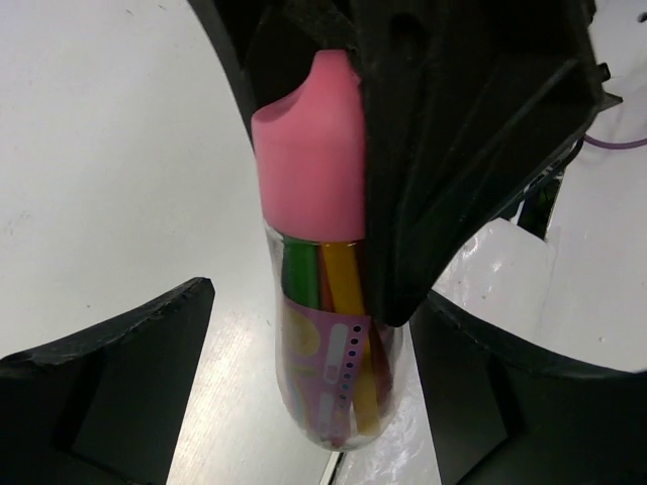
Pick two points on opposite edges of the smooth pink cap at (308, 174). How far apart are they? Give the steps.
Real size ~ 4.1 cm
Edge pixels: (308, 76), (308, 239)
Size in pixels = 239 - 76 = 163 px
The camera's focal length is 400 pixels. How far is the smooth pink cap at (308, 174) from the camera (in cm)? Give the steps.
Distance = focal length * real size / size in pixels = 400 * 4.1 / 163 = 10.1 cm
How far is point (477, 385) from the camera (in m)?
0.081
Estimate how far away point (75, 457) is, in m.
0.072
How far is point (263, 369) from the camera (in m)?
0.396
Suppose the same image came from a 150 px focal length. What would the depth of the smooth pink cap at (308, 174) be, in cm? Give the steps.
Distance = focal length * real size / size in pixels = 150 * 4.1 / 163 = 3.8 cm
